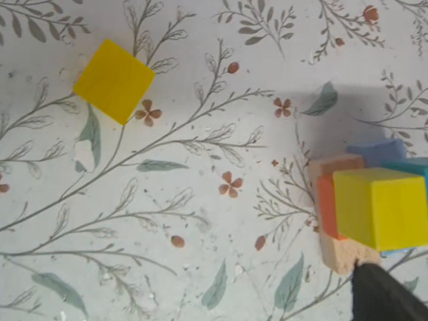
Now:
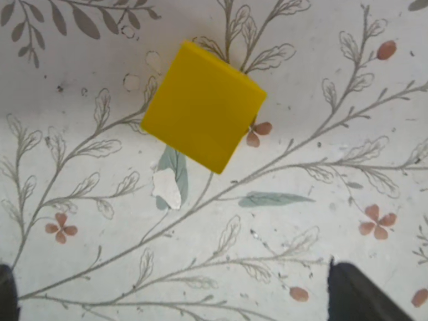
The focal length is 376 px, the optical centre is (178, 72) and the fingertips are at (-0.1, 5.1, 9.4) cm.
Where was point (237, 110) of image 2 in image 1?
[137, 81]
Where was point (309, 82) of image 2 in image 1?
[186, 84]
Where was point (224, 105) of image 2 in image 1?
[130, 78]
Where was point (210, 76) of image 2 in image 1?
[122, 58]
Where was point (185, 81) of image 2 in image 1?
[105, 61]
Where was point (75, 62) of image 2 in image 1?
[25, 56]
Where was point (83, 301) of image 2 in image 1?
[6, 252]
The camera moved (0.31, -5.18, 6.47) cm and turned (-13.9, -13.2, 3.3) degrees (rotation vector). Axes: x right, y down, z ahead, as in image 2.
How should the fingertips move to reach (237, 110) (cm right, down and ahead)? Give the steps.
Same point in image 1: (137, 81)
Lens distortion: small
Without the rotation = (137, 81) rotated by (13.9, 13.2, -3.3) degrees = (222, -12)
Disparity in y = -12 - 110 = -122 px
Pixels from centre = -12 - 72 = -84 px
Depth = (focal length · move down - pixels from centre · move ahead) / disparity = (376 · (-5.18) - (-84) · 6.47) / (-122) = (-1947.68 - (-543.48)) / (-122) = -1404.2 / (-122) = 11.5 cm
Right of the camera = (x - centre x) · depth / focal length = (237 - 178) · 11.5 / 376 = 1.8 cm
Down from the camera = (y - centre y) · depth / focal length = (110 - 72) · 11.5 / 376 = 1.2 cm
From the fingertips = (right, down, depth) - fingertips = (1.8, 1.2, 11.5) - (-0.1, 5.1, 9.4) = (1.9, -3.9, 2.1) cm
Between the fingers? no
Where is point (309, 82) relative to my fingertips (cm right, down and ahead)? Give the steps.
Same point in image 1: (186, 84)
Lens distortion: small
Without the rotation = (186, 84) rotated by (13.9, 13.2, -3.3) degrees = (274, -13)
Disparity in y = -13 - 82 = -95 px
Pixels from centre = -13 - 72 = -85 px
Depth = (focal length · move down - pixels from centre · move ahead) / disparity = (376 · (-5.18) - (-85) · 6.47) / (-95) = (-1947.68 - (-549.95)) / (-95) = -1397.73 / (-95) = 14.7 cm
Right of the camera = (x - centre x) · depth / focal length = (309 - 178) · 14.7 / 376 = 5.1 cm
Down from the camera = (y - centre y) · depth / focal length = (82 - 72) · 14.7 / 376 = 0.4 cm
From the fingertips = (right, down, depth) - fingertips = (5.1, 0.4, 14.7) - (-0.1, 5.1, 9.4) = (5.2, -4.7, 5.3) cm
Between the fingers? no
